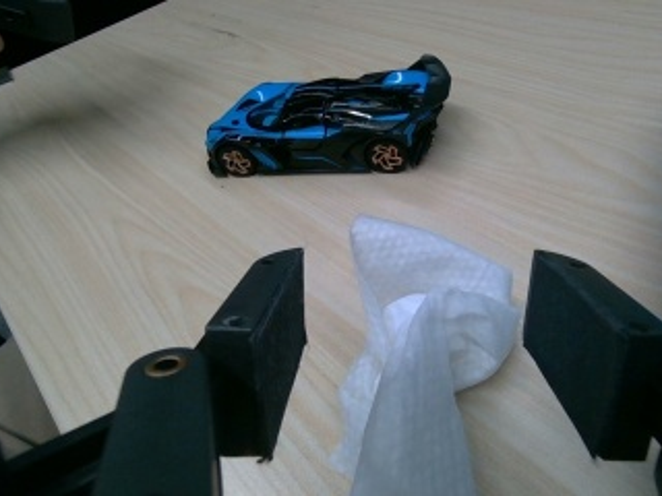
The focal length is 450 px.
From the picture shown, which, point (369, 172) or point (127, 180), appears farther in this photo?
point (127, 180)

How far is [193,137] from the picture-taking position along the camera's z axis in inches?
12.56

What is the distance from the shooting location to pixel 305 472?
0.485 ft

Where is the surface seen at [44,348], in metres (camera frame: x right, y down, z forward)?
(-0.129, 0.046, 0.215)

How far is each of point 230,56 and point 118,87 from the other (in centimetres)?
10.2

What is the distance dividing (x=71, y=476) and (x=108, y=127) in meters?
0.347

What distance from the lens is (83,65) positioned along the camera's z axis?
1.561 ft

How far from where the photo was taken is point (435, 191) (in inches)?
8.81

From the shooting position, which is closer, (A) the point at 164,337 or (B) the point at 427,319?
(B) the point at 427,319

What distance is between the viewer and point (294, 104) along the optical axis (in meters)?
0.265

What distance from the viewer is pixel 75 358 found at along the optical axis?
0.676 feet

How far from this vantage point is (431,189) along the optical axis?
0.226m

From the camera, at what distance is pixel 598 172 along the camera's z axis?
8.10 inches

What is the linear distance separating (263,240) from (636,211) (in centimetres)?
17.3

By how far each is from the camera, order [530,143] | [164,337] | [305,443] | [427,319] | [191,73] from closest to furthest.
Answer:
[427,319]
[305,443]
[164,337]
[530,143]
[191,73]

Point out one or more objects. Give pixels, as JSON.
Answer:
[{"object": "crumpled white wipe", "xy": [420, 288]}]

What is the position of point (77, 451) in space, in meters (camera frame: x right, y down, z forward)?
(-0.035, 0.029, 0.066)

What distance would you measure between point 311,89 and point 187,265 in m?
0.124
